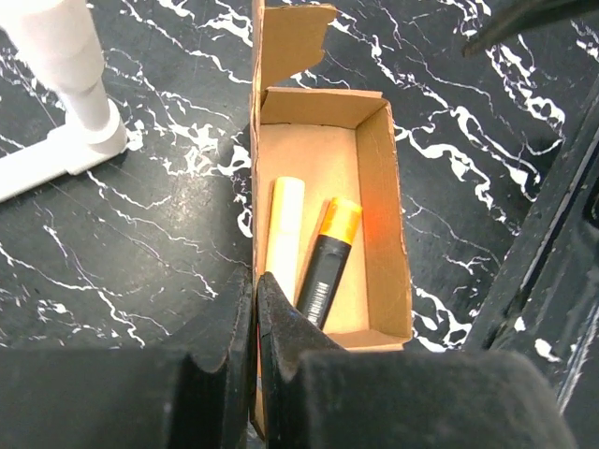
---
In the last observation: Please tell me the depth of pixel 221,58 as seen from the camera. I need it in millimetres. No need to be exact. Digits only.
330
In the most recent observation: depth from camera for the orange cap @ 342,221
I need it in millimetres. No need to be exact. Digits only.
315
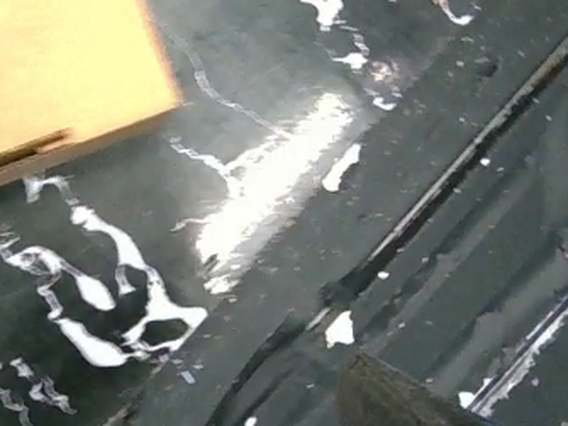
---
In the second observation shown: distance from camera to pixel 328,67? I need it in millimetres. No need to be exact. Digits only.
262
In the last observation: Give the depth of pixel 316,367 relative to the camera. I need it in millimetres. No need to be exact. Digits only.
273
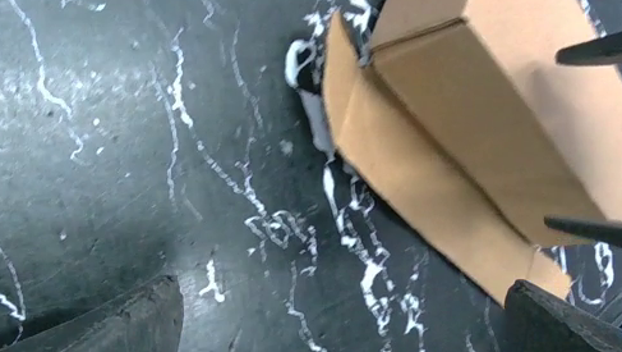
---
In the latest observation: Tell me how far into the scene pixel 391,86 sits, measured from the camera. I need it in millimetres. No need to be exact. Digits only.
260
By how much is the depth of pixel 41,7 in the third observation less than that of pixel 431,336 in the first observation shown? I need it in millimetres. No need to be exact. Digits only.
167
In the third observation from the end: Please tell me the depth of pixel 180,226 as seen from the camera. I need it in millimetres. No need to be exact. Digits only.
302
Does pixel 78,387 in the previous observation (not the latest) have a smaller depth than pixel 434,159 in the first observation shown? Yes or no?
Yes
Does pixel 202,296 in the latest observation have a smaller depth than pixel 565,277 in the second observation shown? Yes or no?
Yes
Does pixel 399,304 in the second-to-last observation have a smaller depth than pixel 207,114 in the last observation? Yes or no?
No
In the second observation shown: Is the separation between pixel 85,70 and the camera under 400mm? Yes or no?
Yes
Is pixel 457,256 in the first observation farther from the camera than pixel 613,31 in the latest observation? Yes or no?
No
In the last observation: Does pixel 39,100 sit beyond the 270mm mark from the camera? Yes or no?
No
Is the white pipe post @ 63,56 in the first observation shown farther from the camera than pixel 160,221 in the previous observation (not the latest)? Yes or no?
No
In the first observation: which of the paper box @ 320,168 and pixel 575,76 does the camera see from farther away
pixel 575,76
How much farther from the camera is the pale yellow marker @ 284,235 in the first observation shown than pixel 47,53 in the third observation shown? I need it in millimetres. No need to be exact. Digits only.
123
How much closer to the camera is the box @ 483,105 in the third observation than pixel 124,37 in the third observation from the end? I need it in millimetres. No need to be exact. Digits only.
60
